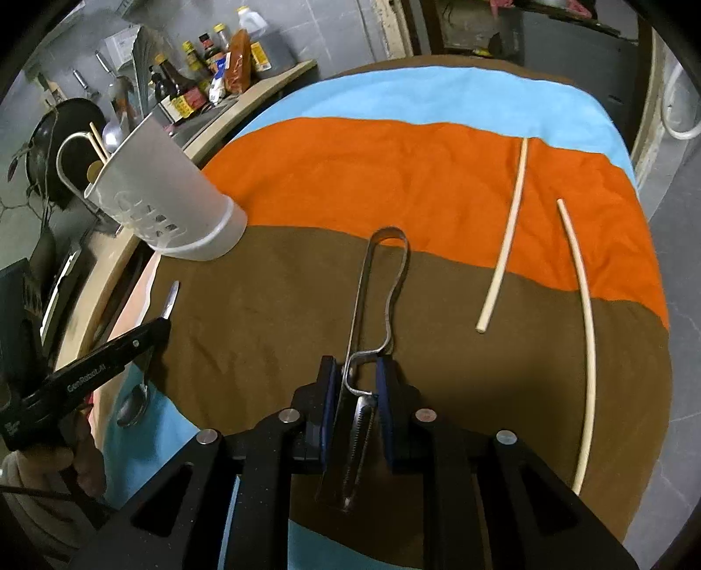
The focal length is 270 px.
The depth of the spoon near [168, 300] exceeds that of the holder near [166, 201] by 4.9 cm.
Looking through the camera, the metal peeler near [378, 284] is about 14.9 cm away.
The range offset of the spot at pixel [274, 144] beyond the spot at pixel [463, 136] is 6.2 cm.
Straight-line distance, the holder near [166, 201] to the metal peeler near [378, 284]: 16.2 cm.
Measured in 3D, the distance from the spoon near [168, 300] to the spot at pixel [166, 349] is 5.2 cm.
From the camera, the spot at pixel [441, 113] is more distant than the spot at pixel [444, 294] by 7.8 cm.
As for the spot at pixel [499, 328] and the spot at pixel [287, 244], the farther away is the spot at pixel [287, 244].
